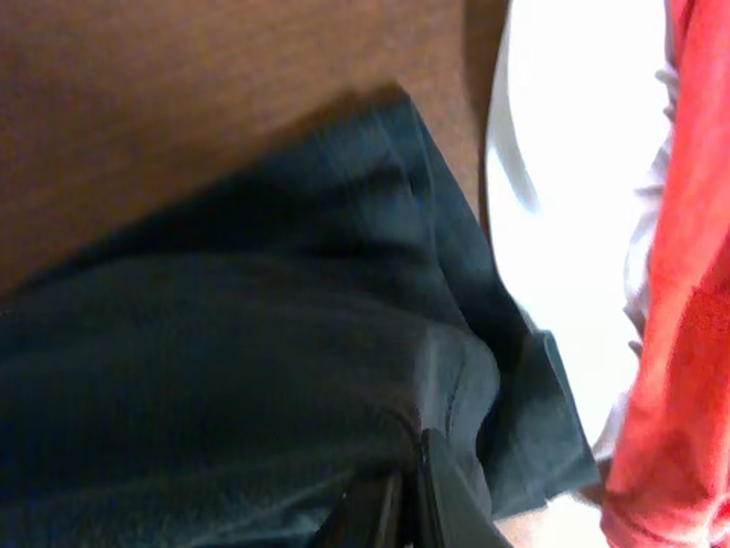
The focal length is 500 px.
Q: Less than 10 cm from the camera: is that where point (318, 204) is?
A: no
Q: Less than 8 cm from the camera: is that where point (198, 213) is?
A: no
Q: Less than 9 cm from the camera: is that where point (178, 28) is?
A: no
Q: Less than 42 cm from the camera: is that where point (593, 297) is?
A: yes
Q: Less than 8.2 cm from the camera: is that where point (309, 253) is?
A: no
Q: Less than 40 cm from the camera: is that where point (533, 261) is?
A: yes
